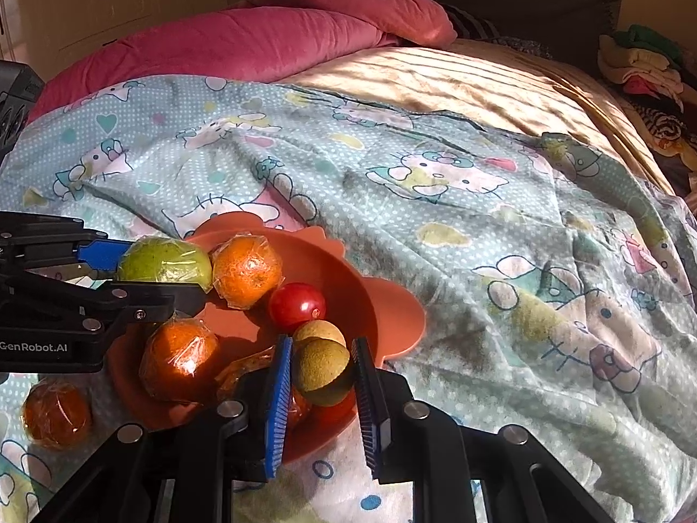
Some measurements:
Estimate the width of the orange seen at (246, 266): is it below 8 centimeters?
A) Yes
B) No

A

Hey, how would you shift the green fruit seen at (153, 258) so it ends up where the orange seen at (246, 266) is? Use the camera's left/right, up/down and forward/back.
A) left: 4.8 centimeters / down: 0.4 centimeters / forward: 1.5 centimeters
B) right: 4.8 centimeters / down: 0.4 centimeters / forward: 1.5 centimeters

B

